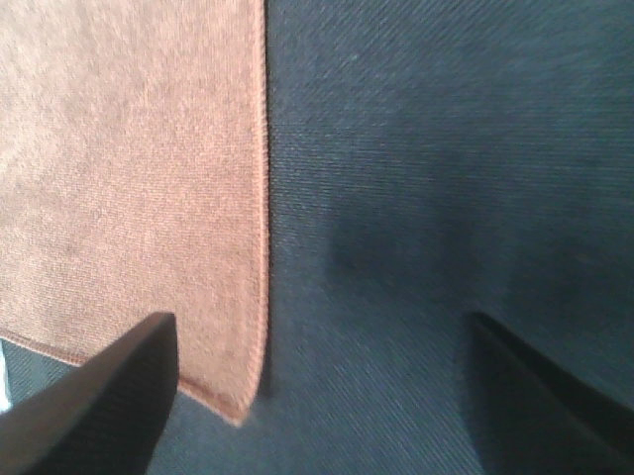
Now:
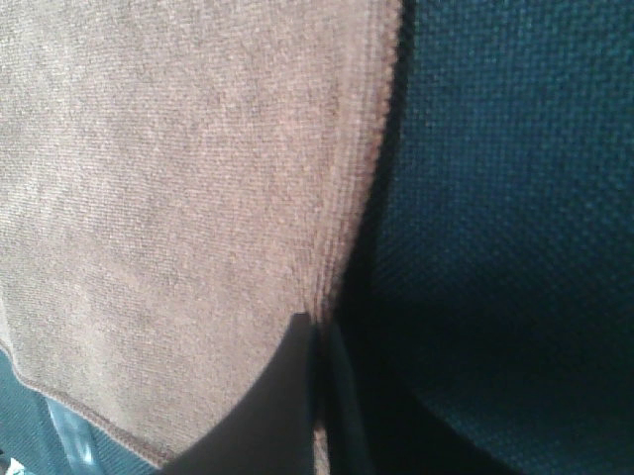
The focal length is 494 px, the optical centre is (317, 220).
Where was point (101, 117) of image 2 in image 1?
[57, 98]
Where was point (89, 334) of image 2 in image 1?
[28, 272]
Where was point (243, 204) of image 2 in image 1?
[154, 154]
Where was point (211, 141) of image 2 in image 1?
[136, 112]
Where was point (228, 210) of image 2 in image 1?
[143, 159]
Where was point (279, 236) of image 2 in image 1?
[175, 173]
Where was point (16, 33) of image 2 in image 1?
out of view
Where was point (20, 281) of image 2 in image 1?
out of view
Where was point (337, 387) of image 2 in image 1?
on the gripper
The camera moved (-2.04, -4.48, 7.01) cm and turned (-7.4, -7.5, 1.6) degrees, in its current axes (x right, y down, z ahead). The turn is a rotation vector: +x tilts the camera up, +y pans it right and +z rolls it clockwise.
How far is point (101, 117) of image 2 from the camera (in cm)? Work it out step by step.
In image 1: (57, 98)
Lens distortion: small
With the camera's turn undone = (57, 98) rotated by (7.4, 7.5, -1.6) degrees = (122, 44)
Parallax in y = 44 - 117 = -73 px
Pixels from centre = 44 - 220 = -176 px
Depth = (focal length * move down - pixels from centre * move ahead) / parallax = (494 * (-4.48) - (-176) * 7.01) / (-73) = (-2213.12 - (-1233.76)) / (-73) = -979.36 / (-73) = 13.4 cm
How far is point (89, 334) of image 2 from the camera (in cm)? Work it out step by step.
In image 1: (28, 272)
Lens distortion: small
With the camera's turn undone = (28, 272) rotated by (7.4, 7.5, -1.6) degrees = (111, 213)
Parallax in y = 213 - 334 = -121 px
Pixels from centre = 213 - 220 = -7 px
Depth = (focal length * move down - pixels from centre * move ahead) / parallax = (494 * (-4.48) - (-7) * 7.01) / (-121) = (-2213.12 - (-49.07)) / (-121) = -2164.05 / (-121) = 17.9 cm
